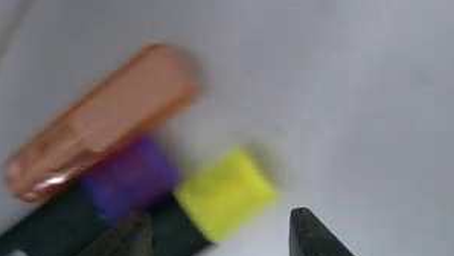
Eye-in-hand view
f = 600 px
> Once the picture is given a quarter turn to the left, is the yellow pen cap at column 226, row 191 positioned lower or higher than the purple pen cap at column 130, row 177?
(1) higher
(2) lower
1
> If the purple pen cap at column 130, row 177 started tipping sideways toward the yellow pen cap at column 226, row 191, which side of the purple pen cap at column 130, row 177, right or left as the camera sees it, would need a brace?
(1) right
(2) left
1
